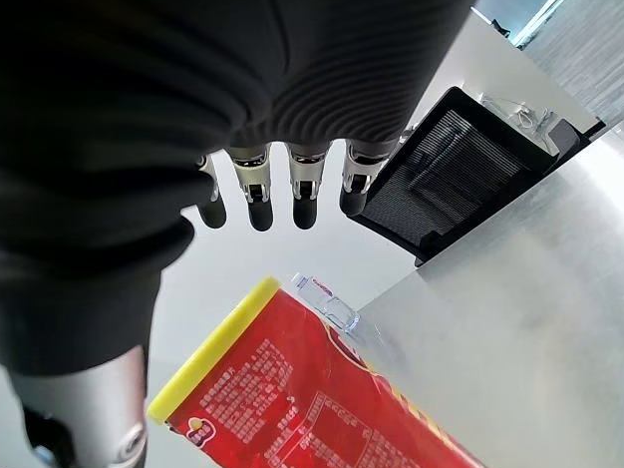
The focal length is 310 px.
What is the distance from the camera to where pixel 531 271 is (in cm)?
36.9

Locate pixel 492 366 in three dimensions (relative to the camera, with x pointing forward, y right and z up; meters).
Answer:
(0.301, 0.170, -0.125)

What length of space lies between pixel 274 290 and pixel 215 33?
0.353 ft

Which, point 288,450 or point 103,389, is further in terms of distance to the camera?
point 288,450

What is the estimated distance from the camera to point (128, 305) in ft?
0.17

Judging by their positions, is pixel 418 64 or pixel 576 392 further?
pixel 576 392

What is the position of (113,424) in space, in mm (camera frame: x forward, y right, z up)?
(56, -38, -36)

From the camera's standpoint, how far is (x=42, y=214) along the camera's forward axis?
1.70 inches

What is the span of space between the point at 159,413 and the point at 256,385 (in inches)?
1.65

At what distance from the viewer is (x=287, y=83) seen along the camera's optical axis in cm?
6.9

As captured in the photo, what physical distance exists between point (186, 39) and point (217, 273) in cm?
73.1

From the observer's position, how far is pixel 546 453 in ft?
0.67

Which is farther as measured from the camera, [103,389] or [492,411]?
[492,411]

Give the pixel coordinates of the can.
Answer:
[320, 404]

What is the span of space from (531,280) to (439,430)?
11.25 inches

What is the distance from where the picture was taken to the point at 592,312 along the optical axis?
0.26m

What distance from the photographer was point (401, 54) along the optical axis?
6.7cm

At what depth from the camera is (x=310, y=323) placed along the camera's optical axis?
0.454ft
